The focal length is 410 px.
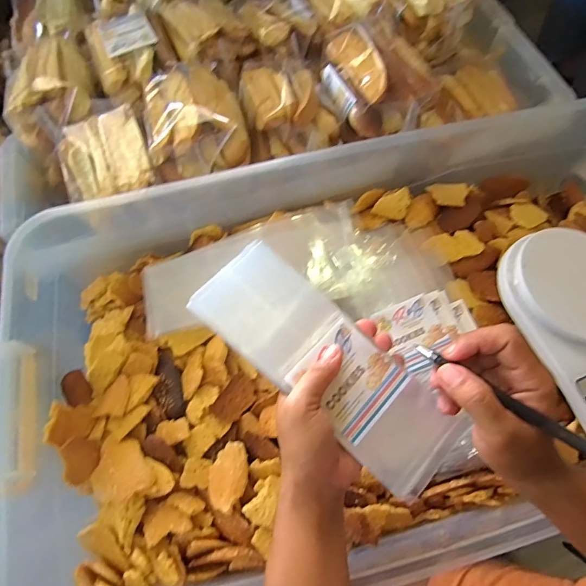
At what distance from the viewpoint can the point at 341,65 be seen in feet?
1.778

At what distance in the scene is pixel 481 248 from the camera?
0.513m

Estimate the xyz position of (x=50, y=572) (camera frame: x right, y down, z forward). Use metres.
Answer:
(-0.215, 0.248, 0.363)

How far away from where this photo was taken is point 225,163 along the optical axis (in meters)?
0.526

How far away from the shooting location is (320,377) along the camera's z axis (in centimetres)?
30.9

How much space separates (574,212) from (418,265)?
0.289 meters

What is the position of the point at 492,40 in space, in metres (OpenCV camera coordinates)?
(0.332, -0.420, 0.682)

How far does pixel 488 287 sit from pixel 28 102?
64.3 cm

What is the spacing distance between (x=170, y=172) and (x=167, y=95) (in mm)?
105

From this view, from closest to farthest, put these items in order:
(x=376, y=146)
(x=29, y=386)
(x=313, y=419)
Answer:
(x=313, y=419), (x=29, y=386), (x=376, y=146)

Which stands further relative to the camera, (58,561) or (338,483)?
(58,561)

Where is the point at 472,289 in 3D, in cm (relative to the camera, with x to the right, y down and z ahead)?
(21.2, -0.4, 48.3)

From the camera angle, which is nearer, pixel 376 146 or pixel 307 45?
pixel 376 146

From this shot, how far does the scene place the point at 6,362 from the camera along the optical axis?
16.19 inches

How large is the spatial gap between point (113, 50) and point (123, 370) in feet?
1.501

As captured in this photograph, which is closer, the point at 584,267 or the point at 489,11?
the point at 584,267

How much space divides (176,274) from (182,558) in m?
0.307

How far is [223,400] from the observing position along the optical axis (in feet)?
1.455

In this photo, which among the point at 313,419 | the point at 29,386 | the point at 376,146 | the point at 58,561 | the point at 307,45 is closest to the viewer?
the point at 313,419

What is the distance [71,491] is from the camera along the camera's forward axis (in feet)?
1.388

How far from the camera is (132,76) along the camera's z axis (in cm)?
58.4

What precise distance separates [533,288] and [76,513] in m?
0.529

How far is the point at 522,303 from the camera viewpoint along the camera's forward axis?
0.441 meters
